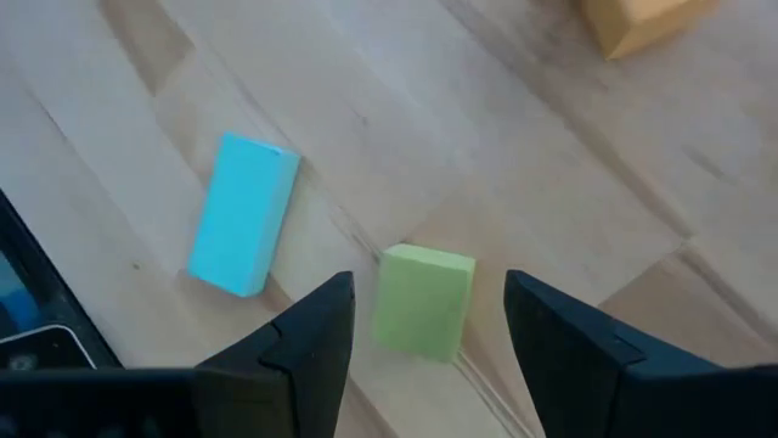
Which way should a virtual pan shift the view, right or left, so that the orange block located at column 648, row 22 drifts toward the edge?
Left.

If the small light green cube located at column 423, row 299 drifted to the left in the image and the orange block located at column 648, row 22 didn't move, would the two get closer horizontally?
No.

